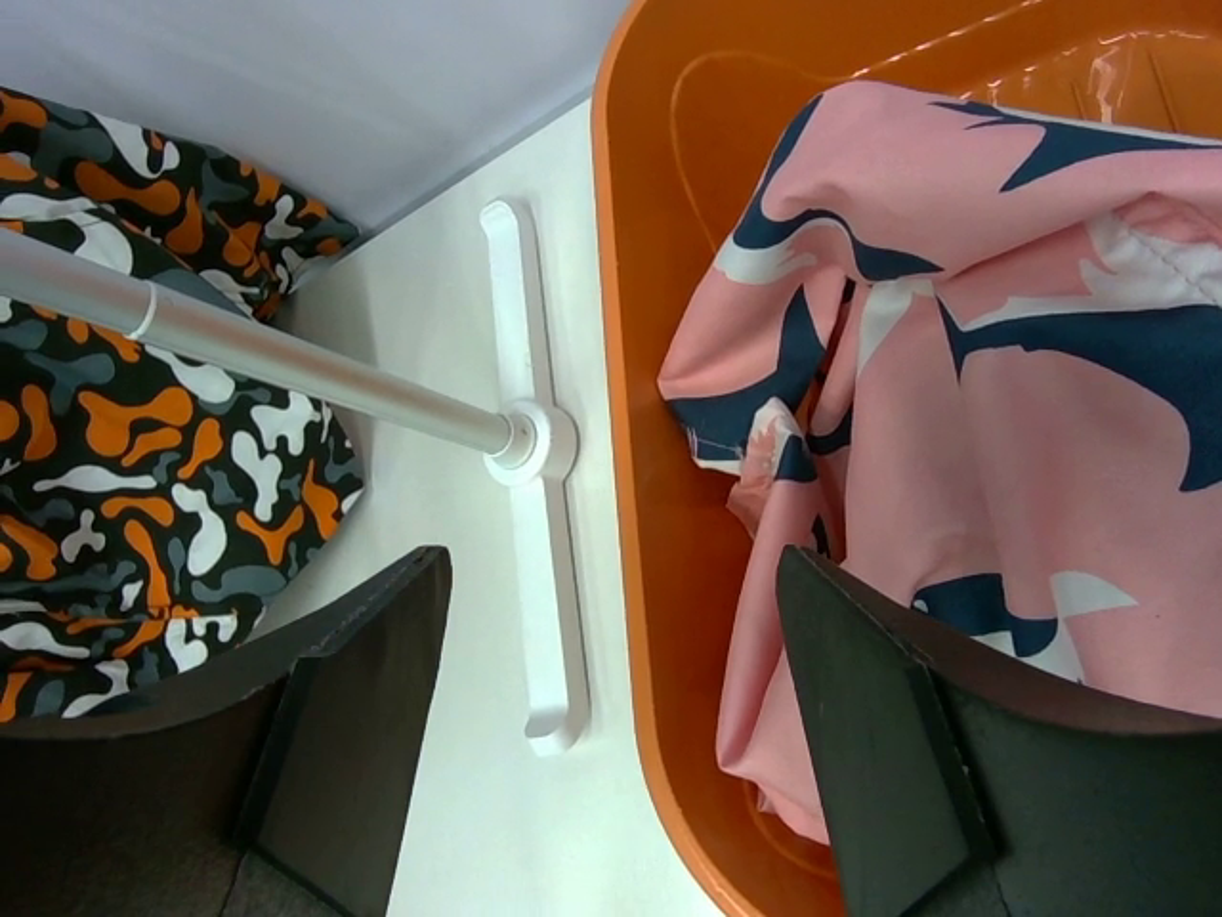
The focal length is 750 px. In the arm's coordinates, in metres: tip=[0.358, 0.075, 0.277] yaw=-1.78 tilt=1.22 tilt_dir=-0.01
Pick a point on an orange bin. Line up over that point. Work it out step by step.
Orange bin: at (640, 344)
Going straight down, the gripper lands at: (769, 609)
Gap right in the picture ≈ -0.047 m
Gap up in the picture ≈ 0.104 m
Picture right, in the arm's axes = (cos(yaw), sin(yaw)) = (cos(-1.78), sin(-1.78)) = (-0.208, -0.978)
Picture up, in the arm's axes = (-sin(yaw), cos(yaw)) = (0.978, -0.208)
Move = gap right · picture right + gap up · picture up = -0.047 · (-0.208, -0.978) + 0.104 · (0.978, -0.208) = (0.111, 0.024) m
Target = tip + move = (0.358, 0.075) + (0.111, 0.024) = (0.469, 0.099) m
Distance to move = √(0.111² + 0.024²) = 0.114 m
Lined up before the move (within 0.02 m)? 0.114 ≥ 0.02, so no
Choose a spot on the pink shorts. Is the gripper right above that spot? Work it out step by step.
Pink shorts: at (1032, 440)
Going straight down, the gripper lands at: (769, 609)
Gap right in the picture ≈ 0.078 m
Gap up in the picture ≈ 0.029 m
Picture right, in the arm's axes = (cos(yaw), sin(yaw)) = (cos(-1.78), sin(-1.78)) = (-0.208, -0.978)
Picture up, in the arm's axes = (-sin(yaw), cos(yaw)) = (0.978, -0.208)
Move = gap right · picture right + gap up · picture up = 0.078 · (-0.208, -0.978) + 0.029 · (0.978, -0.208) = (0.012, -0.082) m
Target = tip + move = (0.358, 0.075) + (0.012, -0.082) = (0.370, -0.007) m
Distance to move = √(0.012² + (-0.082)²) = 0.083 m
Lined up (within 0.02 m)? 0.083 ≥ 0.02, so no
